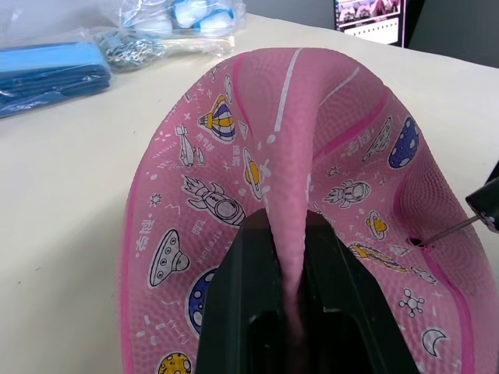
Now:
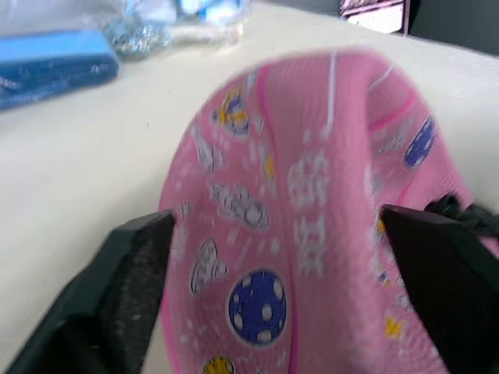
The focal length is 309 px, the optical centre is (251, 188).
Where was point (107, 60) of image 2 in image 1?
[99, 70]
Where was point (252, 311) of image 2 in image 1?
hidden
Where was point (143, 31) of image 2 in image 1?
[136, 44]
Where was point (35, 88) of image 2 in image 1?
[28, 98]
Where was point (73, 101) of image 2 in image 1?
[65, 110]
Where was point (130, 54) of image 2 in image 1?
[124, 65]
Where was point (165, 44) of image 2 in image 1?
[158, 56]
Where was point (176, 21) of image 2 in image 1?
[171, 34]
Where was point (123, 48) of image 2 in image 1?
[117, 60]
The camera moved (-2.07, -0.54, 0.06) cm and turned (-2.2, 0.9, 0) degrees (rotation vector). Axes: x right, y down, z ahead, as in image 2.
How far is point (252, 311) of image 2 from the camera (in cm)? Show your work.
In image 1: hidden, so can't triangulate
Estimated depth ≈ 10.9 cm
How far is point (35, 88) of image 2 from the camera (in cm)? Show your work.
In image 1: (28, 98)
Lens distortion: small
Without the rotation = (28, 98) rotated by (2.2, -0.9, 0) degrees = (18, 84)
Disparity in x = 18 − 35 = -17 px
Pixels from centre = 18 − 251 = -233 px
Depth = (focal length × move right − pixels from centre × move ahead) ÷ disparity = (309 × (-2.07) − (-233) × 0.06) ÷ (-17) = (-639.63 − (-13.98)) ÷ (-17) = -625.65 ÷ (-17) = 36.8 cm
